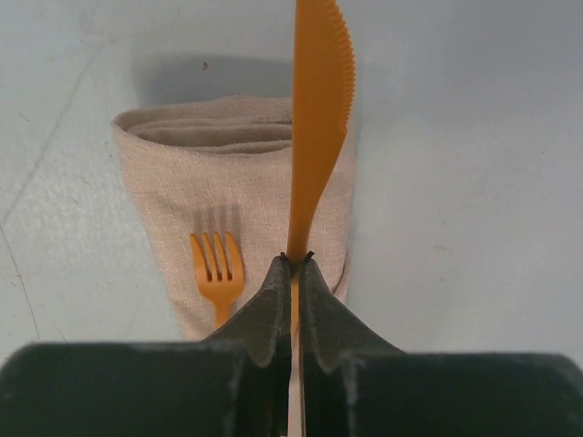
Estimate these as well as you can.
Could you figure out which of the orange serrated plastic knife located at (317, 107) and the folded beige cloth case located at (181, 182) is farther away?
The folded beige cloth case.
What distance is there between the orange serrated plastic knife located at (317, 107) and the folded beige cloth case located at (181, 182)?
8.1 centimetres.
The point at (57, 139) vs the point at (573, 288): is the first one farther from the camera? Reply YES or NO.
NO.
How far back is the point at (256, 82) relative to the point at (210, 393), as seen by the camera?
13.6 centimetres.
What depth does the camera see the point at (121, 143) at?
14.7 centimetres.
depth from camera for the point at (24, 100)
16.7 centimetres.
